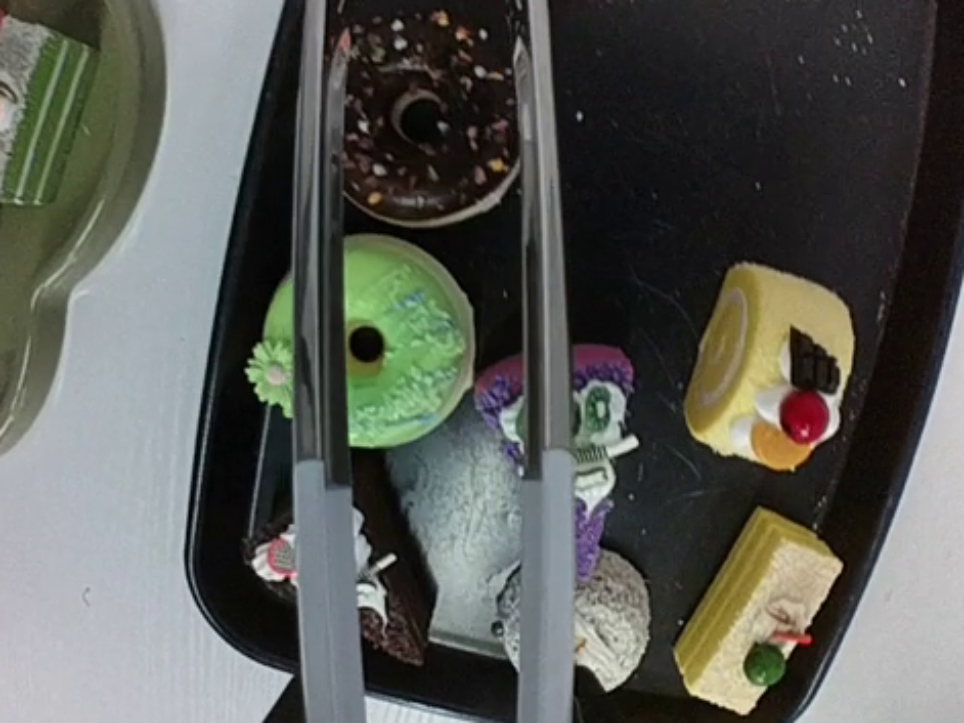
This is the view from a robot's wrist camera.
If you index the photo as a matrix with rows counted from the top, does the chocolate doughnut at <428, 93> sit in an earlier row than the green doughnut at <410, 338>?
yes

If the black tray at <774, 48> were pushed a little toward the right edge of the frame, would it get farther from the centre?
yes

